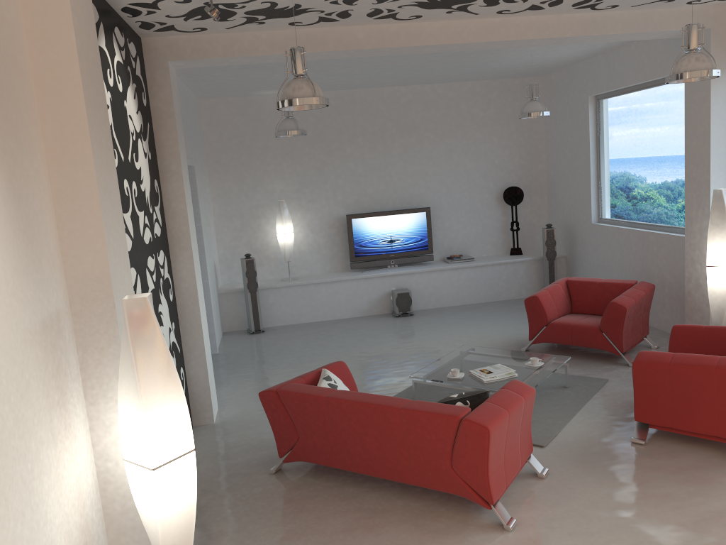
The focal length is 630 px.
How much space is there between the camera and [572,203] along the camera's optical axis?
31.8ft

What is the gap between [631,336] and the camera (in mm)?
6718

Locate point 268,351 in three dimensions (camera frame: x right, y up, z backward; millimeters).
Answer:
(-1243, -1038, -8257)

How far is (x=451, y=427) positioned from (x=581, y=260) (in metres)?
6.53

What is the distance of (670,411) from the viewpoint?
4706mm

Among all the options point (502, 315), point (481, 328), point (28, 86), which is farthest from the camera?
point (502, 315)

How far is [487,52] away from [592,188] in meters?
2.76

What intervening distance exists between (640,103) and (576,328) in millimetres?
3151

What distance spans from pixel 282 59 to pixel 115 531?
4261 millimetres

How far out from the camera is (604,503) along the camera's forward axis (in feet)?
13.2

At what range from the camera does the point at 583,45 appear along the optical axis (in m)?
7.64

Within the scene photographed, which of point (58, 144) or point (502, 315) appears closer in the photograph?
point (58, 144)

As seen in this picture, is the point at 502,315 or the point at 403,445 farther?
the point at 502,315

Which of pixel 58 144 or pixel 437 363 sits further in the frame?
pixel 437 363

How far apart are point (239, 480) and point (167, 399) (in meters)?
2.28

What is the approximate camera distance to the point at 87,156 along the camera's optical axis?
2817mm

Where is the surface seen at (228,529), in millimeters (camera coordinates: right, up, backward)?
(-876, -1676, -4101)

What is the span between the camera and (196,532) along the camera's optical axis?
4.10 m

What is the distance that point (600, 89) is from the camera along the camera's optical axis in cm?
855

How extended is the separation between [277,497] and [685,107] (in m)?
5.57

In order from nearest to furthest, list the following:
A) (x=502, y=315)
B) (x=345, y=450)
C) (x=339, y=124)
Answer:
(x=345, y=450)
(x=502, y=315)
(x=339, y=124)

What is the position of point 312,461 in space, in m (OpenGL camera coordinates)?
(-0.37, -1.38, -4.59)

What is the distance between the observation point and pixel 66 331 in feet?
9.29
